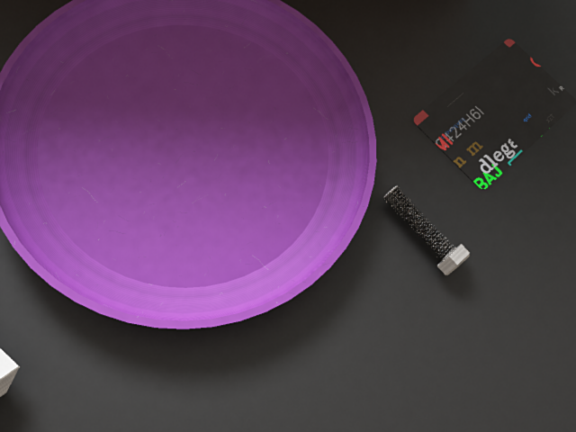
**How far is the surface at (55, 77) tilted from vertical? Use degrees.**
about 68 deg

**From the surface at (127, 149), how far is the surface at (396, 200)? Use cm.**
about 14 cm

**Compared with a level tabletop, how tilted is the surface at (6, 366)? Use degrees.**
about 38 deg

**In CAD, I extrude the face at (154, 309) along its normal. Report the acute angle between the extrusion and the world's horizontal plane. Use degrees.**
about 55 deg

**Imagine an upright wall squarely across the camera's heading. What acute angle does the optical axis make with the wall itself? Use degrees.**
about 21 deg

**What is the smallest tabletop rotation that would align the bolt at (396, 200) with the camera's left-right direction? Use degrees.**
about 48 deg

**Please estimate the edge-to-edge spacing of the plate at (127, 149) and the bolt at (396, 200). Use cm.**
about 1 cm

